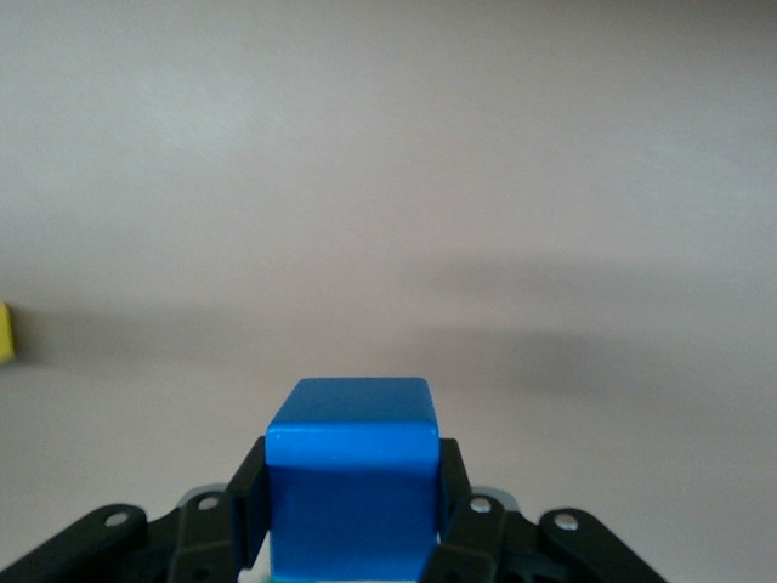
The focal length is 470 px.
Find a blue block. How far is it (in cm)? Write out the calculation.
Pixel: (352, 486)
Endpoints: (268, 481), (438, 477)
Size in the image = sqrt((438 - 268)^2 + (481 - 477)^2) = 170 px
Real size: about 4.8 cm
Distance from the camera = focal length * real size / size in the image = 470 * 4.8 / 170 = 13.3 cm
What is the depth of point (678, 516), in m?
0.456
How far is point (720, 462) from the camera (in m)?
0.442
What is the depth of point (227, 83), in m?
0.377
